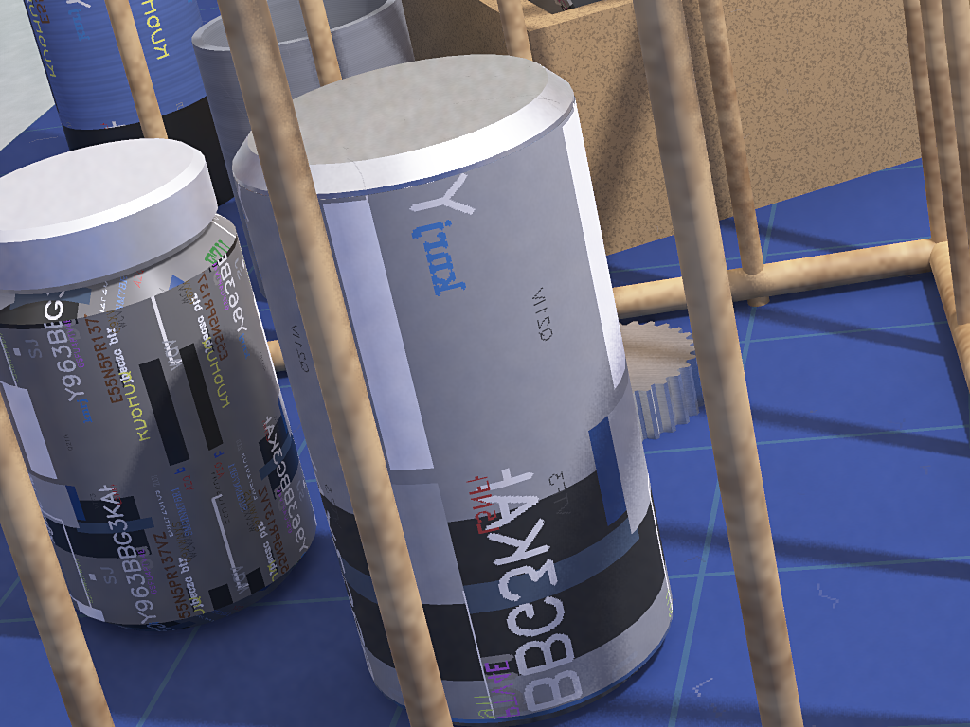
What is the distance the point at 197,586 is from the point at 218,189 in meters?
0.308

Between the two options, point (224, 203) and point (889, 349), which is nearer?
point (889, 349)

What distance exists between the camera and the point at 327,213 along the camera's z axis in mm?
350

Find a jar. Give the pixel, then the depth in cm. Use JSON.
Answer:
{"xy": [145, 388], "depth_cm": 42.8}

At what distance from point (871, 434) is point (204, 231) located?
0.166 m

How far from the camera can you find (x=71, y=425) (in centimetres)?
43.2

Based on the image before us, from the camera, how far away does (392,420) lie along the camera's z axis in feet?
1.201

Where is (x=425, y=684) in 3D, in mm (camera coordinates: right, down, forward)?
(-9, 48, 295)

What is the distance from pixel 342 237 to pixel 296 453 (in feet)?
0.418

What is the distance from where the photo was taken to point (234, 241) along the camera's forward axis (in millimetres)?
444

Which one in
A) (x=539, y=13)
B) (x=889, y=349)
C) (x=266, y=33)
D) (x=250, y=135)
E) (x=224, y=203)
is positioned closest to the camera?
(x=266, y=33)

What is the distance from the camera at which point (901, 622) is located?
402 millimetres

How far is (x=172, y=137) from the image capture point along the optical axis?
0.716 metres

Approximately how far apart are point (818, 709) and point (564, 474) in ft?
0.221

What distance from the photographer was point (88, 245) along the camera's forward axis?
416 mm

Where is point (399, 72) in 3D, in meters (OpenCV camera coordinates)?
(-0.017, -0.058, 0.394)

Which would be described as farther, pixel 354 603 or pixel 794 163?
pixel 794 163

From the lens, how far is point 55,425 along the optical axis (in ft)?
1.422
